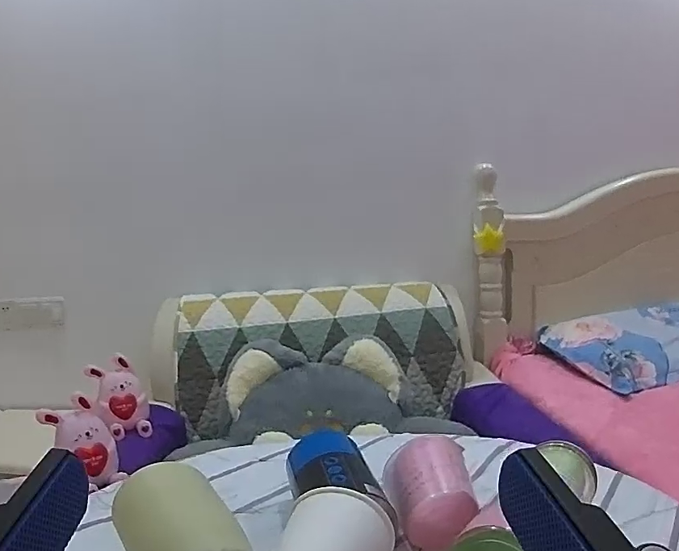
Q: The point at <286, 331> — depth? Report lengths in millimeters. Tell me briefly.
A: From the lens, the point at <286, 331> is about 1117 millimeters away.
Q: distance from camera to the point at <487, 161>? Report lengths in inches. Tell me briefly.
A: Measured from the camera, the point at <487, 161> is 51.0 inches away.
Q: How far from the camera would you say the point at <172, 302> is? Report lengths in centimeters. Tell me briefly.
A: Measured from the camera, the point at <172, 302> is 119.7 centimeters away.
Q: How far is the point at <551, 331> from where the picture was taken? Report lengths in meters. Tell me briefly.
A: The point at <551, 331> is at a depth of 1.257 meters.
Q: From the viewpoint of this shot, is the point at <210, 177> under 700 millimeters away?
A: no
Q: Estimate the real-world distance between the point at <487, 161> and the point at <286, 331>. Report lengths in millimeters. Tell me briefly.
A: Taking depth into account, the point at <487, 161> and the point at <286, 331> are 707 millimeters apart.
